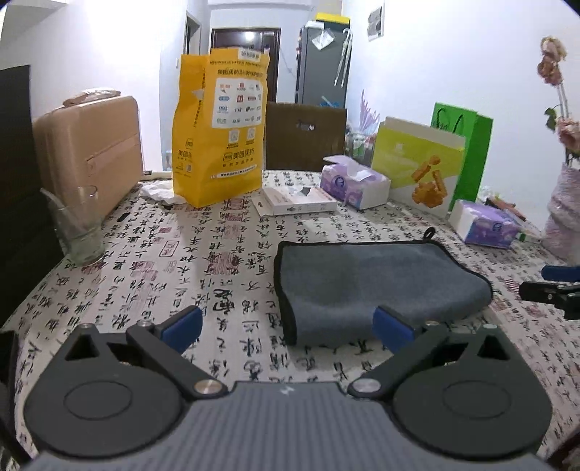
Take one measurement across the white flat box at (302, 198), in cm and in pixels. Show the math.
True size ≈ 15.7 cm
Edges: (253, 202), (330, 196)
Apparent size = √((330 - 253)² + (202 - 196)²) = 77 px
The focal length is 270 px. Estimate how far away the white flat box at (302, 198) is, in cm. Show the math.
Distance from the camera = focal length × true size / apparent size = 270 × 15.7 / 77 = 55.1 cm
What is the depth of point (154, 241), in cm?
39.7
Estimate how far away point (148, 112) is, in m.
2.23
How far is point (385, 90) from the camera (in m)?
1.78
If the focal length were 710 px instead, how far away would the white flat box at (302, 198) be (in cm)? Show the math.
Distance from the camera = focal length × true size / apparent size = 710 × 15.7 / 77 = 144.8 cm
